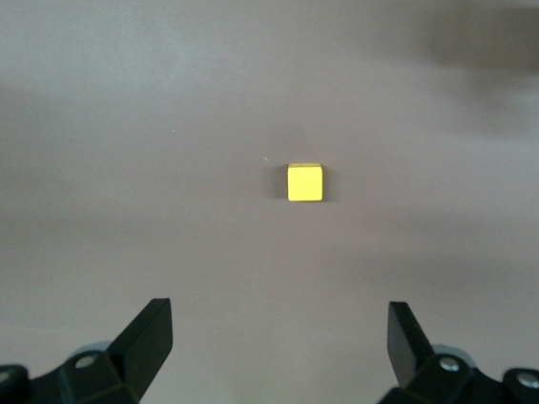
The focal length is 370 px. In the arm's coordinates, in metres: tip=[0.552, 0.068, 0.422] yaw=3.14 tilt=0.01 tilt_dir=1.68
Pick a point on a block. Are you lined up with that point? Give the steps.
Block: pixel (305, 183)
Going straight down, the gripper lands at: (297, 184)
Offset right in the image: about 0.012 m
Offset up in the image: about 0.001 m
Image right, in the arm's axes = (cos(yaw), sin(yaw)) = (cos(3.14), sin(3.14)) = (-1.000, 0.002)
Image up, in the arm's axes = (-sin(yaw), cos(yaw)) = (-0.002, -1.000)
Move = offset right * image right + offset up * image up = 0.012 * (-1.000, 0.002) + 0.001 * (-0.002, -1.000) = (-0.012, -0.001) m
Goal = tip + move = (0.552, 0.068) + (-0.012, -0.001) = (0.540, 0.067) m
Distance to move = sqrt((-0.012)^2 + (-0.001)^2) = 0.012 m
Lined up (within 0.02 m)? 0.012 < 0.02, so yes
